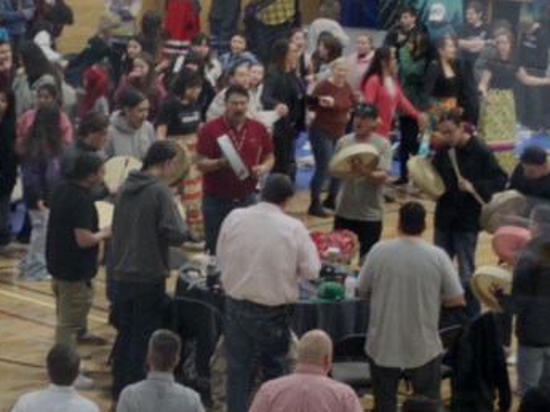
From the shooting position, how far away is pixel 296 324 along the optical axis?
37.4 feet

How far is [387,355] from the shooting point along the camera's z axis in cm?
1057

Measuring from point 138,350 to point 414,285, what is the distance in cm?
168

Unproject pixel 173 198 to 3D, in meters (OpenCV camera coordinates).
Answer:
(-0.56, -0.04, 10.86)

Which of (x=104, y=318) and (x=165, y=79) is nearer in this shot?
(x=104, y=318)

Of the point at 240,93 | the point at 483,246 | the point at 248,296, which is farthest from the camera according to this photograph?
the point at 483,246

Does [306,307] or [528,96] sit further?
[528,96]

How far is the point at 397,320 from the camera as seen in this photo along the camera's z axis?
10520 mm

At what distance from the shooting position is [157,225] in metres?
10.8

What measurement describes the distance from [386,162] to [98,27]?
948 cm

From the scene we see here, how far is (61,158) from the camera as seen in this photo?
41.5ft

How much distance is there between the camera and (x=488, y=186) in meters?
12.1

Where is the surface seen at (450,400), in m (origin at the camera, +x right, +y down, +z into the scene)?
(1.04, 1.16, 11.84)

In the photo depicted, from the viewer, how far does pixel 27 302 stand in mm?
13939

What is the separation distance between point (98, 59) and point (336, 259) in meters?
9.54

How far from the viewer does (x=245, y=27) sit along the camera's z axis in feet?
76.0

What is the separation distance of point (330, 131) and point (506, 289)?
5044 mm

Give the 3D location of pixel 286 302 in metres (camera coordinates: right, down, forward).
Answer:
(0.06, 0.52, 10.58)

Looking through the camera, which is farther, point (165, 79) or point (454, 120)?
point (165, 79)

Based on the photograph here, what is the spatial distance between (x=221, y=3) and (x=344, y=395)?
1571 cm

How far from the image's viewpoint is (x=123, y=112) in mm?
14032

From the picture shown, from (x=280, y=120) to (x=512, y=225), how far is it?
4.87 m

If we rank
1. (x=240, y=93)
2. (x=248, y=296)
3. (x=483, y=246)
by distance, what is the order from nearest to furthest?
(x=248, y=296)
(x=240, y=93)
(x=483, y=246)
